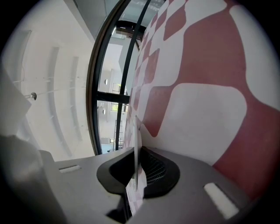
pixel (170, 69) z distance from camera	79 mm
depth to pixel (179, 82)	65 mm
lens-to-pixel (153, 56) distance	131 mm
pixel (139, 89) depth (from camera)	204 mm
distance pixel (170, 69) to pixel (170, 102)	48 mm
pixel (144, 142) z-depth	140 mm
